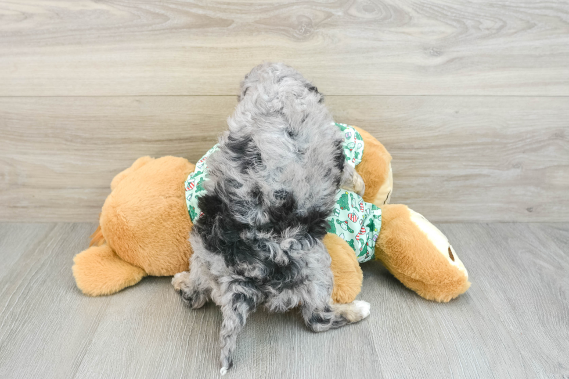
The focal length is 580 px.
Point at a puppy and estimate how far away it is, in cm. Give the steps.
Pixel: (270, 209)
Edges: (226, 372), (288, 68)
Apparent size = √((288 - 226)² + (372 - 68)²) = 310 px
Physical size ≈ 33.7 cm
Depth = focal length · physical size / apparent size = 580 · 33.7 / 310 = 63.1 cm
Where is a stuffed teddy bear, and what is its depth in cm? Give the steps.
Pixel: (348, 239)
Edges: (101, 225), (447, 239)
Apparent size = √((447 - 101)² + (239 - 225)²) = 346 px
Physical size ≈ 45.9 cm
Depth = focal length · physical size / apparent size = 580 · 45.9 / 346 = 76.9 cm
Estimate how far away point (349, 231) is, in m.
0.750
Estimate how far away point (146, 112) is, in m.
0.859
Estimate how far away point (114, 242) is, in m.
0.770
